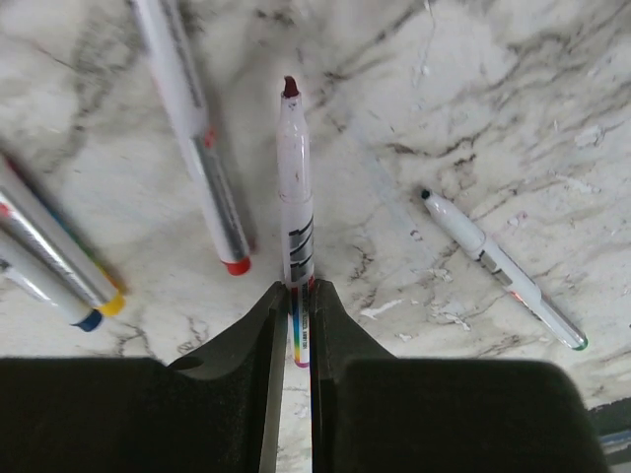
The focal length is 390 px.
A string stretched from point <458, 335> to point <383, 137> would measure 114 mm.
Taking depth into account, point <33, 222> and point <368, 199> are 103 mm apart.
From the viewpoint of this photo, point <50, 166> is 113 mm away.
Point <383, 137> has a depth from the camera of 114 mm.
